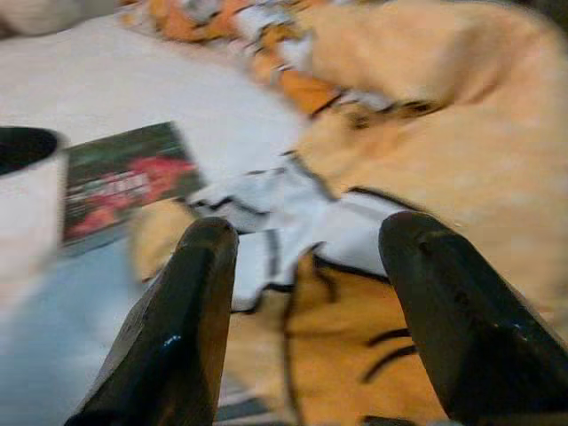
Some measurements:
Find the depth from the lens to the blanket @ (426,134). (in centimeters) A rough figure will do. About 26 cm
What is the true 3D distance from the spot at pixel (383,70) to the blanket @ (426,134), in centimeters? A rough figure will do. About 8 cm
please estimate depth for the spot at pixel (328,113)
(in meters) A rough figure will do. About 0.37 m
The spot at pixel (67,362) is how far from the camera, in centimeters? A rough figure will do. About 28 cm
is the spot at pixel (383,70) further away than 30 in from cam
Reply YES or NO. NO
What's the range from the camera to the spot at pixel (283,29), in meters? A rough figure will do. About 0.52 m
